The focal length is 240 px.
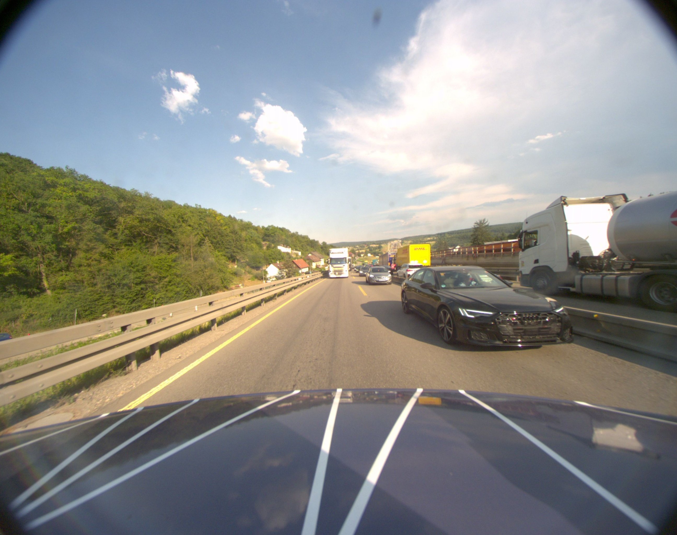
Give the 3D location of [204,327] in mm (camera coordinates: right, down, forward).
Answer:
(-3032, 1279, 5344)

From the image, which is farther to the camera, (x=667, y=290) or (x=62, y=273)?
(x=62, y=273)

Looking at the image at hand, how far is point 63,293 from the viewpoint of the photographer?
1532 inches

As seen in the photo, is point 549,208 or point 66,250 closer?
point 549,208

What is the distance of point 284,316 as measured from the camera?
8245 millimetres

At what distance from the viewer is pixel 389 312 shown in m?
8.28

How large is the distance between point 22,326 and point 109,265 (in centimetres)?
1325

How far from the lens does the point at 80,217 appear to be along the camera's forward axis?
41465mm

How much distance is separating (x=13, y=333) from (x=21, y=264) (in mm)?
15248

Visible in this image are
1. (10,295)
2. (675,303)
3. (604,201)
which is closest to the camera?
(675,303)

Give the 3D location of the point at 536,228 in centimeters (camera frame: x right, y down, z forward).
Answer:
(848, -178, 1023)

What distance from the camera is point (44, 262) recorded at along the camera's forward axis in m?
38.0

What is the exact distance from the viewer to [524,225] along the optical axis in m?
11.0

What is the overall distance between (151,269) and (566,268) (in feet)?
196

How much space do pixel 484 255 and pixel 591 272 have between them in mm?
22216

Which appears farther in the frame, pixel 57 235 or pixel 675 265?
pixel 57 235

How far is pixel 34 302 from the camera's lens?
117 ft

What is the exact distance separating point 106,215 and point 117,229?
14259mm

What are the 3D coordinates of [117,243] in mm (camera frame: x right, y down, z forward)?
(-50194, -6049, 53782)

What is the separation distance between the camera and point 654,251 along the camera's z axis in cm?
661

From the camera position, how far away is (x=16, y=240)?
34910 millimetres

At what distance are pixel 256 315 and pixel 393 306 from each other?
5293 mm

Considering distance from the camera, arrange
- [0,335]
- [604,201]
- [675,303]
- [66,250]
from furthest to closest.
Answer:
[66,250], [0,335], [604,201], [675,303]
